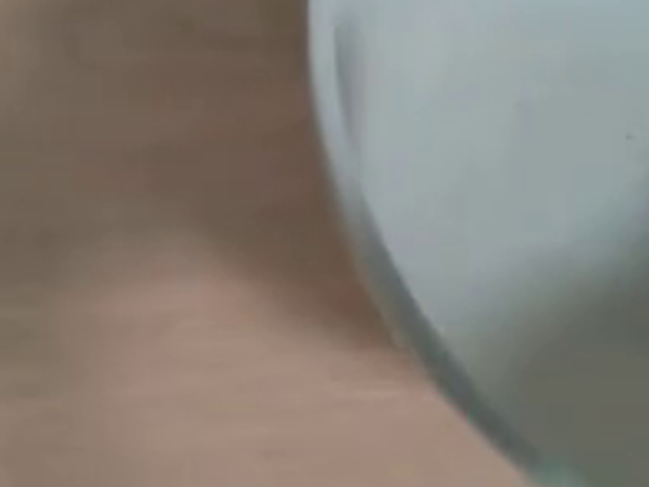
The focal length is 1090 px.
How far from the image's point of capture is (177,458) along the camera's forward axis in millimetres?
204

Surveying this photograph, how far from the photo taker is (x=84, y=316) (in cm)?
20.8

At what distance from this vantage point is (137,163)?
0.22m

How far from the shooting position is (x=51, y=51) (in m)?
0.22

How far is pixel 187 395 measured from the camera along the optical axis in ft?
0.68

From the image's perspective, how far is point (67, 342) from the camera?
206 millimetres

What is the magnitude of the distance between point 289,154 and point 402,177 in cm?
2.4

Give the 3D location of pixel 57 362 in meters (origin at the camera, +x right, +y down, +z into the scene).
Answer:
(-0.052, 0.023, 0.205)

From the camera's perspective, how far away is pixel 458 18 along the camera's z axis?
0.22m

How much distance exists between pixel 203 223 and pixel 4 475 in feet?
0.20

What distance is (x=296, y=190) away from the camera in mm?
218

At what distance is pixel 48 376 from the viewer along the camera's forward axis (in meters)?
0.20

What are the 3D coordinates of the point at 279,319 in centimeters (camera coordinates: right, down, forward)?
(-0.9, 1.5, 21.2)

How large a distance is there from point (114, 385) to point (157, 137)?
51 millimetres

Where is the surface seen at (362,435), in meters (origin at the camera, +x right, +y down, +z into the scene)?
(0.007, 0.036, 0.209)
